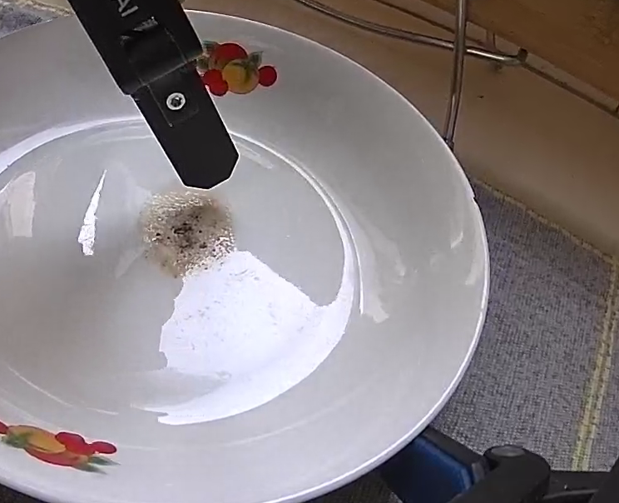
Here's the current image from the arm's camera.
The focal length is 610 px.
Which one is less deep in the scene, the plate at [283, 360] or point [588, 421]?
plate at [283, 360]
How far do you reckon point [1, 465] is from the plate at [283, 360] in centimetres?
7.9
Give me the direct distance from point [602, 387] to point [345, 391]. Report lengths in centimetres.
10.5
